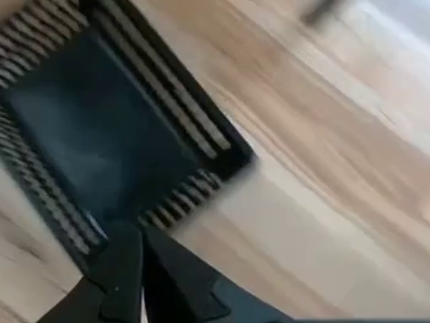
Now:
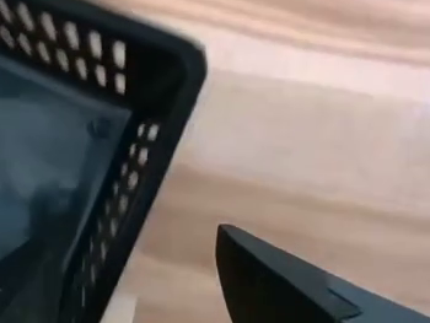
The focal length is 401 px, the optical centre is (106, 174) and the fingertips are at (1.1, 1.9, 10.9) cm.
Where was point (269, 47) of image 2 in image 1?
[285, 172]
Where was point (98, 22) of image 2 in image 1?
[216, 119]
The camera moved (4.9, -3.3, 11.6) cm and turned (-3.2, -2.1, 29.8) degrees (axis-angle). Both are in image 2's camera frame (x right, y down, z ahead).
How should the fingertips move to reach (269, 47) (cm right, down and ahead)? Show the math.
Same point in image 1: (285, 172)
Lens distortion: small
With the camera's turn undone = (285, 172) rotated by (3.2, 2.1, -29.8) degrees = (273, 56)
Parallax in y = 56 - 47 = 9 px, too small to triangulate
Depth by eye ≈ 13.7 cm
Right of the camera = (x - centre x) · depth / focal length = (269 - 106) · 13.7 / 401 = 5.6 cm
Down from the camera = (y - centre y) · depth / focal length = (47 - 174) · 13.7 / 401 = -4.3 cm
From the fingertips = (right, down, depth) - fingertips = (5.6, -4.3, 13.7) - (1.1, 1.9, 10.9) = (4.5, -6.2, 2.8) cm
Would closing now pinch that exact spot? no
